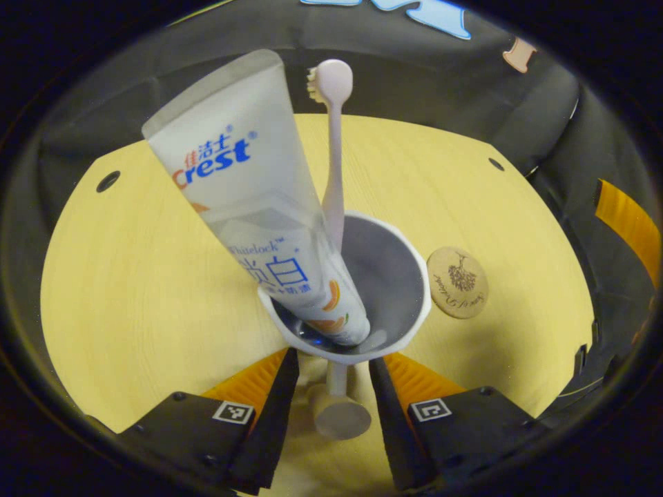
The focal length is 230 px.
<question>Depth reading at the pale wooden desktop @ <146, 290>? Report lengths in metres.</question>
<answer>0.154 meters</answer>
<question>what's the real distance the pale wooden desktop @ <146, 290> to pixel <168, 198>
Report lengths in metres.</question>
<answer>0.135 meters</answer>
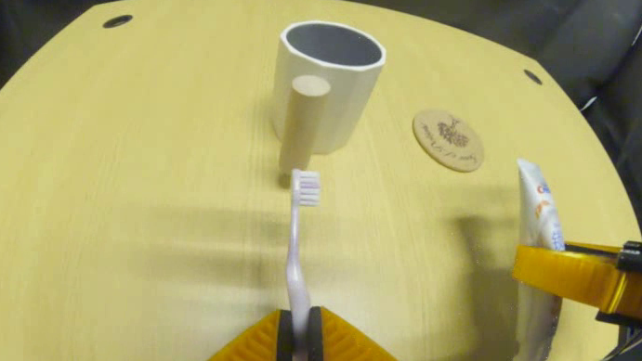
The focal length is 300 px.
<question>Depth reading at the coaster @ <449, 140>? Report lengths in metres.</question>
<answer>0.308 meters</answer>
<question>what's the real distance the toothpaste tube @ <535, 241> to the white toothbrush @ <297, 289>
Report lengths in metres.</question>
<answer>0.153 meters</answer>
